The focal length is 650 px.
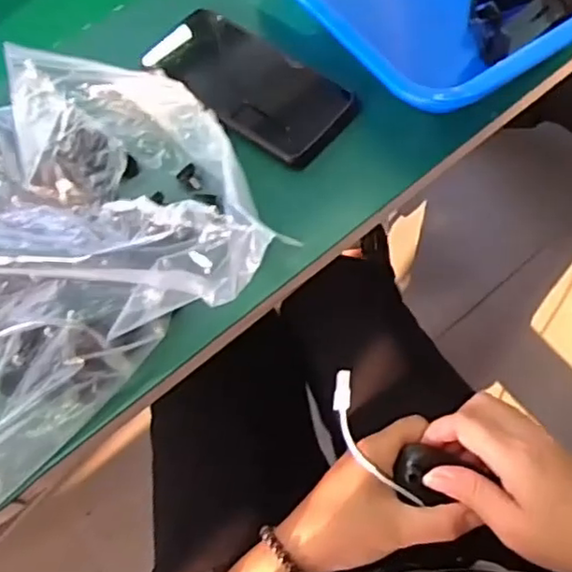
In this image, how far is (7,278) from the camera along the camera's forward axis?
0.412m

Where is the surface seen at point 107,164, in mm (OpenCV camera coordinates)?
(-120, -82, 451)

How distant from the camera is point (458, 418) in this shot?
407mm

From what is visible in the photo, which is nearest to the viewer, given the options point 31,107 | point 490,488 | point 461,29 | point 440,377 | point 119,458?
point 490,488

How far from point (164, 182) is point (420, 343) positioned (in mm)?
268

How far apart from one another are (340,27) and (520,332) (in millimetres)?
881

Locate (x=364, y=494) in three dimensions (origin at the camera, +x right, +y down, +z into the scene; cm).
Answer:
(5.0, 12.9, 39.6)

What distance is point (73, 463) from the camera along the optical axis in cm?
115.8

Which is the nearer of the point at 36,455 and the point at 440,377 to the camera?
the point at 36,455

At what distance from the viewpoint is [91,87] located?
0.510 meters

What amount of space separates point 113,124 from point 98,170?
6.3cm

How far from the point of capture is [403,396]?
579mm

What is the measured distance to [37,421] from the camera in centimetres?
39.1

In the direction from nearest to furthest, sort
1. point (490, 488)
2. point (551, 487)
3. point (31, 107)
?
point (551, 487) < point (490, 488) < point (31, 107)

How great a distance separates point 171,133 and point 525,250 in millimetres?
972

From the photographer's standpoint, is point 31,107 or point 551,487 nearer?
point 551,487

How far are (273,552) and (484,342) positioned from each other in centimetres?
87.4

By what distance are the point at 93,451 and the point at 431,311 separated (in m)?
0.659

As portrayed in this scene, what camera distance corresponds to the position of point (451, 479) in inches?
15.70

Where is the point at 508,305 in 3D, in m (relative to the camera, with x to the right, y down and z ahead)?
(0.431, 0.038, 1.223)

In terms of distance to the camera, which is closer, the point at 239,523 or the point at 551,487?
the point at 551,487

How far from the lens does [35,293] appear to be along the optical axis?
1.295ft

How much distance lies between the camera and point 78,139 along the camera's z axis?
1.461ft
